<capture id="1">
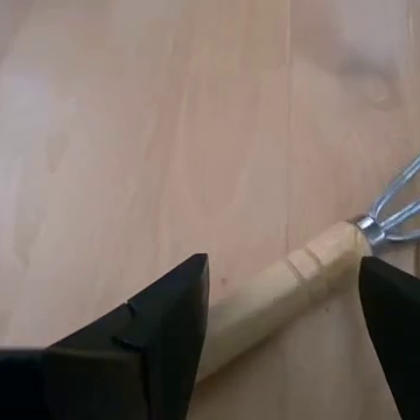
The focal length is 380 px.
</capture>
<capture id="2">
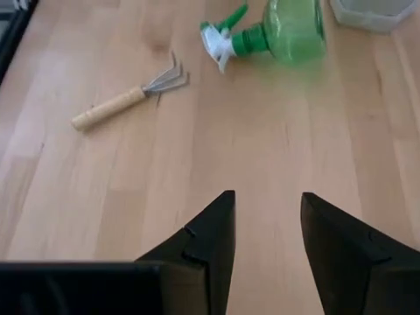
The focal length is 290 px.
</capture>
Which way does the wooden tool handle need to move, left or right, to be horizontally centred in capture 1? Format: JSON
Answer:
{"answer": "left"}
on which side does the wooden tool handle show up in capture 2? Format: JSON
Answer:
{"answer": "left"}
